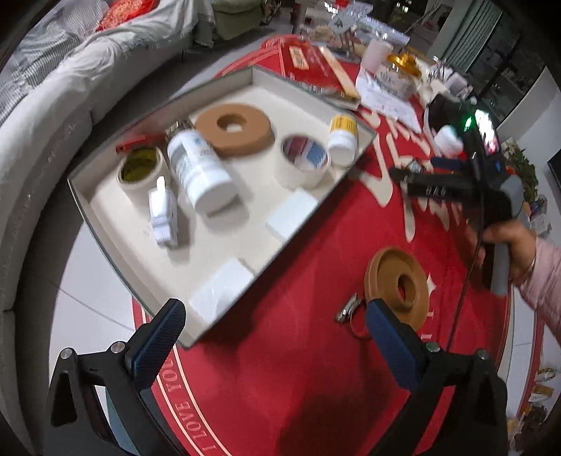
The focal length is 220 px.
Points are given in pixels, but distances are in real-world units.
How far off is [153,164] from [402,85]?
494 millimetres

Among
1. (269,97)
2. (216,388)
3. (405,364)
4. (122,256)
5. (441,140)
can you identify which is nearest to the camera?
(405,364)

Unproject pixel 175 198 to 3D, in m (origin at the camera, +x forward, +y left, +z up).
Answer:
(0.179, 0.091, 0.038)

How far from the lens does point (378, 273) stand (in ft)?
0.561

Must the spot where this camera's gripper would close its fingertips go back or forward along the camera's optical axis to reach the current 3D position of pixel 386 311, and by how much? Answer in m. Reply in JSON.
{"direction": "back", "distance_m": 0.037}

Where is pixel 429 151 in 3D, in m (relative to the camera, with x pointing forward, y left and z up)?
(0.294, -0.280, 0.160)

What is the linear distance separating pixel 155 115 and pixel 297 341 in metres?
0.271

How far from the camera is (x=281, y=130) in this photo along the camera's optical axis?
23.3cm

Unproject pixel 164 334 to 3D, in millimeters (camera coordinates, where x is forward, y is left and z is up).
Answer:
(84, 52, -44)

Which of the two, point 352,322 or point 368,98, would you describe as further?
point 368,98

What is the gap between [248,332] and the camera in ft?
0.505

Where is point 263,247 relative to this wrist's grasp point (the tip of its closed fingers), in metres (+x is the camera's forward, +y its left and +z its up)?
(0.046, 0.010, 0.028)

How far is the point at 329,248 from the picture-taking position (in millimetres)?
190

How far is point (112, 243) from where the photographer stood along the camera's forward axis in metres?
0.153

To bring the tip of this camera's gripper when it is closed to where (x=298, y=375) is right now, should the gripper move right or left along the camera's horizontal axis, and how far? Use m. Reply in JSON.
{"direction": "right", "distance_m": 0.019}

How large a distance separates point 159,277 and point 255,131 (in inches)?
6.54

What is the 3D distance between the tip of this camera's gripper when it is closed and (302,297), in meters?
0.047

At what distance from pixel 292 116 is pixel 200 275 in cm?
22.4

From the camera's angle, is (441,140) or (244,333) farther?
(441,140)

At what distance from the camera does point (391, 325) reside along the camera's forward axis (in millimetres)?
83

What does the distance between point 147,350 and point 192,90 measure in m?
0.268

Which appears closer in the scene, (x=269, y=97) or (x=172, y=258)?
(x=172, y=258)

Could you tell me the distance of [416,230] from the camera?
0.715 ft

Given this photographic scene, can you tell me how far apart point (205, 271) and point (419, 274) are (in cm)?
20.2

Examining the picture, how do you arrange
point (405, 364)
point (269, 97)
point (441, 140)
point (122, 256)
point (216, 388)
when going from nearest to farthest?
1. point (405, 364)
2. point (216, 388)
3. point (122, 256)
4. point (269, 97)
5. point (441, 140)

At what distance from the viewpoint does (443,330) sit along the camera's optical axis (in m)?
0.177

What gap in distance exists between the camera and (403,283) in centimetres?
17.7
